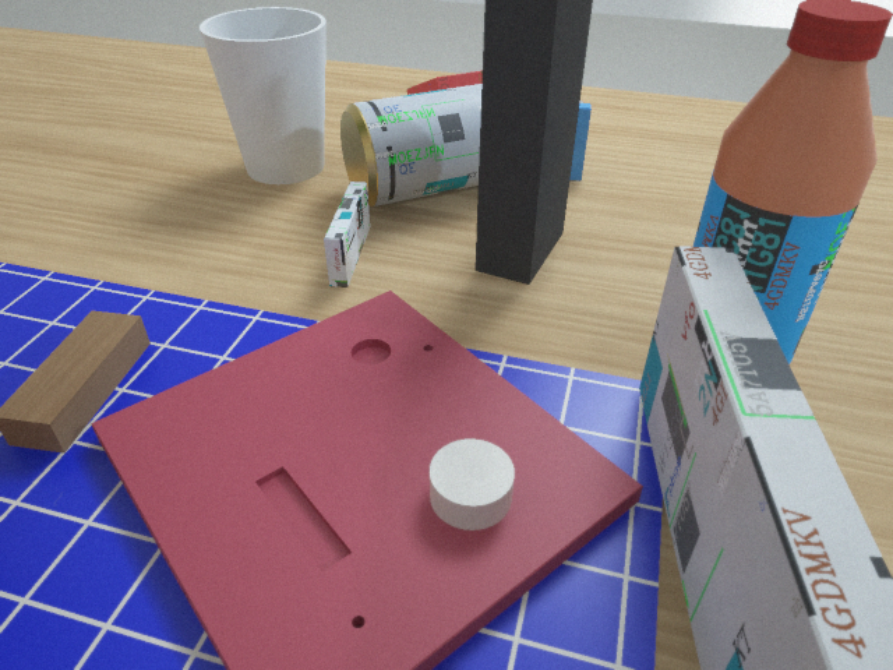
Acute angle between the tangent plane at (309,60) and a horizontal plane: 83°
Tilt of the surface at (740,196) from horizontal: 89°
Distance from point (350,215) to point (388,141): 6 cm
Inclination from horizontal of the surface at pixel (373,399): 0°
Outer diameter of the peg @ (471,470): 3 cm
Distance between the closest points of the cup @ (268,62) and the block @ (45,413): 18 cm
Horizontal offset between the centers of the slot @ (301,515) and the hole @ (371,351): 10 cm
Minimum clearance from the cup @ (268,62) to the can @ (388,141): 2 cm
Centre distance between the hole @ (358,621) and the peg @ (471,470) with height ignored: 6 cm
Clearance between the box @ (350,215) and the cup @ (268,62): 7 cm
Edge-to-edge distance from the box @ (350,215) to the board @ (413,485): 3 cm
